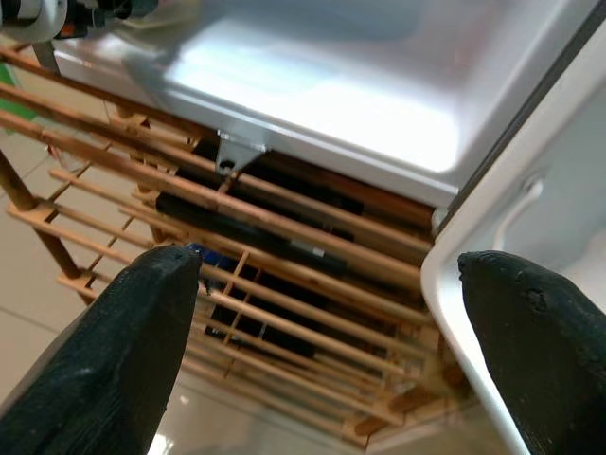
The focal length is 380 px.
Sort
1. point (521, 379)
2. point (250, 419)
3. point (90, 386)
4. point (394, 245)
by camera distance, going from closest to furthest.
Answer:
point (90, 386)
point (521, 379)
point (394, 245)
point (250, 419)

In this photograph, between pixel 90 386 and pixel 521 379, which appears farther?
pixel 521 379

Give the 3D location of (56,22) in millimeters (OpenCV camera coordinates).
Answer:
(-144, -118, 221)

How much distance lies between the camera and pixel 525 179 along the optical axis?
0.14m

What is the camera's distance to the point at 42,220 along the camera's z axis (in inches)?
19.17

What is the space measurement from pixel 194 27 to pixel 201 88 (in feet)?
0.30

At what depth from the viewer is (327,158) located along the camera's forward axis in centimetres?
30.5

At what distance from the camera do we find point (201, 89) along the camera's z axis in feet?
1.02

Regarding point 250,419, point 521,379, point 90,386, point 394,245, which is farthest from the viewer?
point 250,419

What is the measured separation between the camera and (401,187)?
302 millimetres

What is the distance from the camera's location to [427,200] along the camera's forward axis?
30.3cm

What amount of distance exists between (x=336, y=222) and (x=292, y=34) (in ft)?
0.68

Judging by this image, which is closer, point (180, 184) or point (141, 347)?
point (141, 347)

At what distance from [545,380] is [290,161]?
0.918 feet

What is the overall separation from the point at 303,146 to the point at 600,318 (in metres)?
0.26

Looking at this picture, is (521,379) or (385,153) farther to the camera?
(385,153)

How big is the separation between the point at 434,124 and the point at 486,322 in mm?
257

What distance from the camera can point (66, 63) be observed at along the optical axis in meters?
0.32

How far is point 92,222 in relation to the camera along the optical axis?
496 millimetres

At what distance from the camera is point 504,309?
81 millimetres

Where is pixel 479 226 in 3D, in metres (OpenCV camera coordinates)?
(0.075, 0.001, 0.162)

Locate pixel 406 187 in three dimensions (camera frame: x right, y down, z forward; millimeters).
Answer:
(81, -29, 300)

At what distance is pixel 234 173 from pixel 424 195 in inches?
6.02
